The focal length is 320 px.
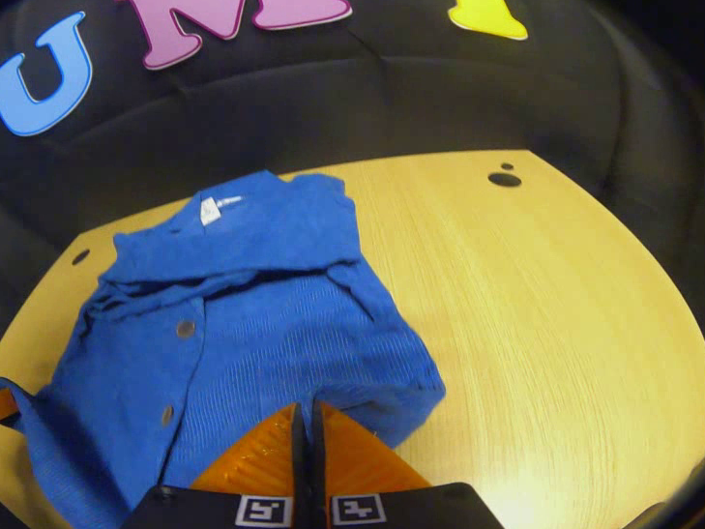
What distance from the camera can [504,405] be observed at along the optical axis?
0.190 metres

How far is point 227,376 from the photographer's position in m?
0.224

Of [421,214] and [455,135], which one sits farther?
[455,135]

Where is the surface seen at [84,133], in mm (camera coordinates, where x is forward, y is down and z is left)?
(398, -329, 520)

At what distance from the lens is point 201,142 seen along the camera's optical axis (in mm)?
497

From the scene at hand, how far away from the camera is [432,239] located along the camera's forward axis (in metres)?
0.370

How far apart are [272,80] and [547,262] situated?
500 millimetres

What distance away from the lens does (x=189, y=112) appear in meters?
0.440

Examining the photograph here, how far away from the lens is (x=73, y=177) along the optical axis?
46.5cm

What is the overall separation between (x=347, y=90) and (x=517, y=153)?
370 millimetres

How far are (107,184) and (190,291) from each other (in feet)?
1.604

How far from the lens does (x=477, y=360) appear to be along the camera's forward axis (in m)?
0.230

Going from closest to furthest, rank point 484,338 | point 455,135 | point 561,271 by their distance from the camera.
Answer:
point 484,338
point 561,271
point 455,135

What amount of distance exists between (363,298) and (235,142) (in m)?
0.439

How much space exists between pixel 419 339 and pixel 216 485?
0.194 meters

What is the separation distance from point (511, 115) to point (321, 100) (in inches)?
14.45

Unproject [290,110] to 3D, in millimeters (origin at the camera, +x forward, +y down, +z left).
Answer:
(476, -309, 96)

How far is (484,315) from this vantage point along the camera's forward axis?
0.880ft

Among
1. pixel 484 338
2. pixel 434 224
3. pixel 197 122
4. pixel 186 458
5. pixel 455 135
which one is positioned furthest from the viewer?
pixel 455 135

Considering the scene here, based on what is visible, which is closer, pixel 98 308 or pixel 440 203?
pixel 98 308

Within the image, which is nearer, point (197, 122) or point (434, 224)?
point (434, 224)

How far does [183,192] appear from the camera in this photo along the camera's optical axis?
0.584m

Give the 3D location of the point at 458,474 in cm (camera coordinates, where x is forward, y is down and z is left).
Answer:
(15.6, 15.6, -8.1)
